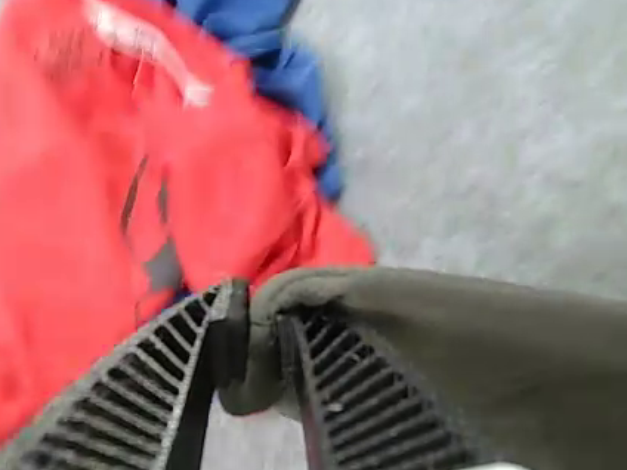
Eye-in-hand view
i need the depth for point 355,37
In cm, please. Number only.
36.9
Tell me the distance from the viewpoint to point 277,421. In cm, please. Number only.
33.0
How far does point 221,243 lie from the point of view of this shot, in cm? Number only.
31.3
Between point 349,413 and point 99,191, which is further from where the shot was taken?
point 99,191
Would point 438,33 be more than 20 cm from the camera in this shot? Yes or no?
yes
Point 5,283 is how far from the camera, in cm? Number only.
31.8
